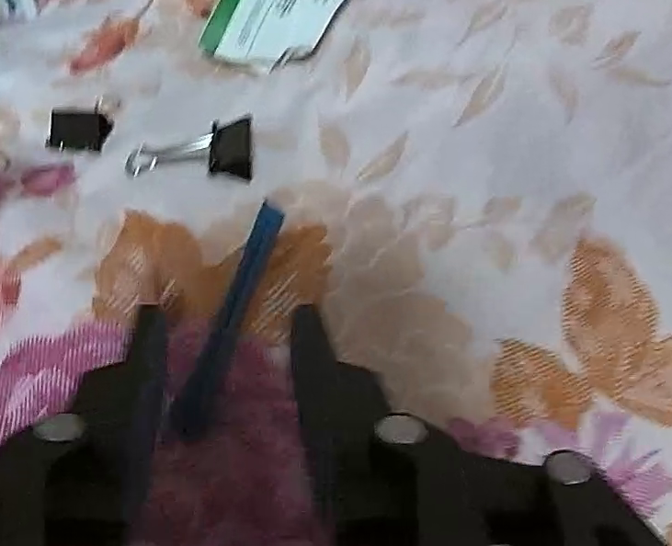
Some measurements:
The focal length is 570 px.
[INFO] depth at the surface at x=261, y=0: 22 cm
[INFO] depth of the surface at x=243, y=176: 19 cm
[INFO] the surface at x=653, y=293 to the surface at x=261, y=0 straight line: 19 cm
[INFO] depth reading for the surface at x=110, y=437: 8 cm
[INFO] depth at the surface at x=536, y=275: 15 cm
